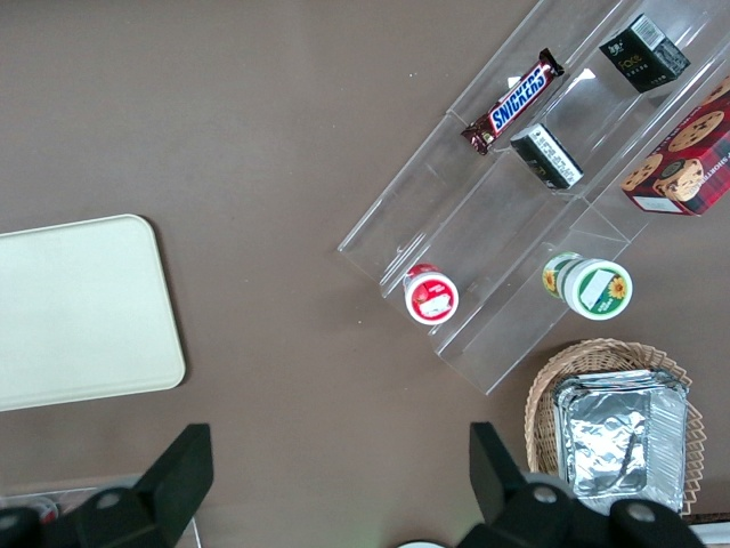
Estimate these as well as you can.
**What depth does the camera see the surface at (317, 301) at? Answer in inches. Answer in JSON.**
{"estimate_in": 24.9}

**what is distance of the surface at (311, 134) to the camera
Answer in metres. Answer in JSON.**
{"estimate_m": 0.592}

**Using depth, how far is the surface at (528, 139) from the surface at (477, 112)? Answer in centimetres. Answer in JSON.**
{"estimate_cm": 16.1}

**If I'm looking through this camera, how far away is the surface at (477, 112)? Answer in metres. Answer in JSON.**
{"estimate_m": 0.578}

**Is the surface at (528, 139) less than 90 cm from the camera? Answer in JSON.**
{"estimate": true}

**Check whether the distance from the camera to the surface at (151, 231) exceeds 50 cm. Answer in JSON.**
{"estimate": true}

